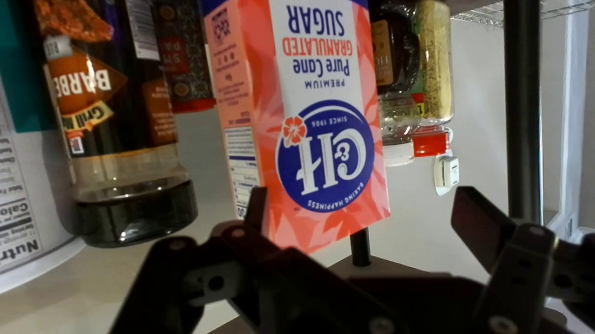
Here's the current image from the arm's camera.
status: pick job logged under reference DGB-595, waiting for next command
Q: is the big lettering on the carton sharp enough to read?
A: yes, it's clear
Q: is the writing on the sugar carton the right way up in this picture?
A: no, it appears upside down.
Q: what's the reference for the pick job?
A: the pick job reference is DGB-595.
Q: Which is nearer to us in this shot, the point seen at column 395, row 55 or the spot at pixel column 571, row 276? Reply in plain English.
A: It looks like the spot at pixel column 571, row 276 is nearer.
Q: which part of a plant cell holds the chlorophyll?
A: the chloroplasts
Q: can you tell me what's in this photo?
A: a black gripper is in front of a pink and white c&h sugar carton, with a barbecue bottle and other food containers around it.
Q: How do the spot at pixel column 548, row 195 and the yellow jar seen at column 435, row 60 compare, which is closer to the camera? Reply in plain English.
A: The yellow jar seen at column 435, row 60, I think.
